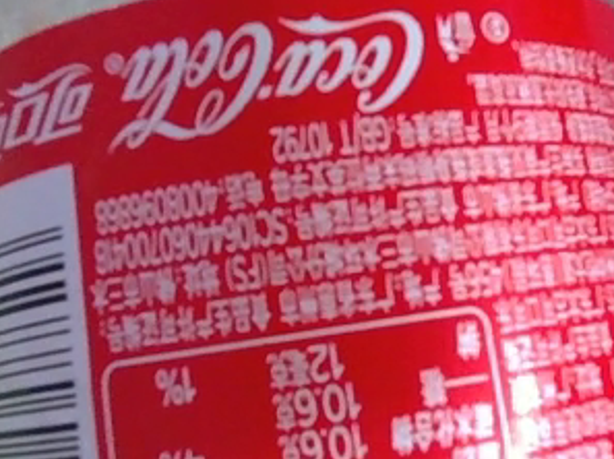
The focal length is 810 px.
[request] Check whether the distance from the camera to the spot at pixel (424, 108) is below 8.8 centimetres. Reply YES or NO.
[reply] YES
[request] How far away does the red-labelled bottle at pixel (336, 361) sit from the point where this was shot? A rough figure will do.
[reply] ~5 centimetres
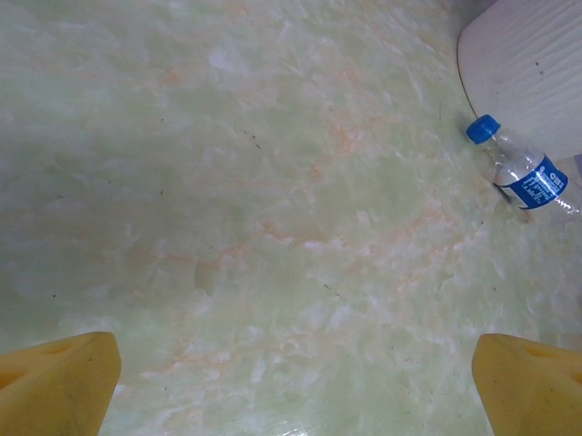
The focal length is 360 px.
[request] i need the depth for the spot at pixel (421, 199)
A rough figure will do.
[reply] ~34 centimetres
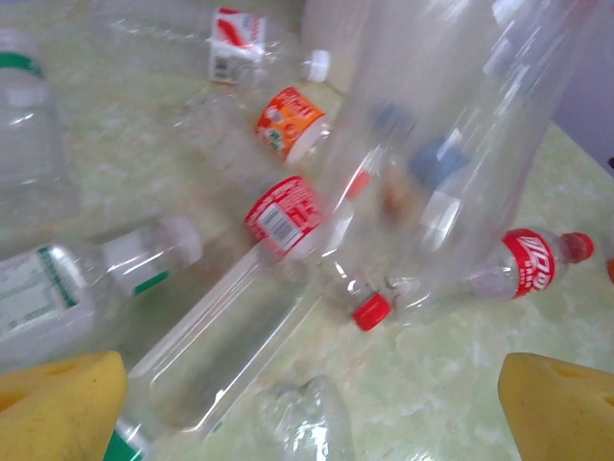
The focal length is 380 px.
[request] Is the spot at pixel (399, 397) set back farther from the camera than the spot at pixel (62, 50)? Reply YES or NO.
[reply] NO
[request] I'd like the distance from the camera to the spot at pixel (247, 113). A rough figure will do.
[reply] ~39 centimetres
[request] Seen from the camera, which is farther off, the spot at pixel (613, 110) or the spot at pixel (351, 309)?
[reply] the spot at pixel (613, 110)
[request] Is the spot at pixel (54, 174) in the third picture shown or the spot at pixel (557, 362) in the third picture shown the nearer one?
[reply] the spot at pixel (557, 362) in the third picture shown
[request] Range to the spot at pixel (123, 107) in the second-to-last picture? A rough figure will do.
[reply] ~21 centimetres
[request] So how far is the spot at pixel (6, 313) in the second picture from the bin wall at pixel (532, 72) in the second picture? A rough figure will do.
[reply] ~50 centimetres
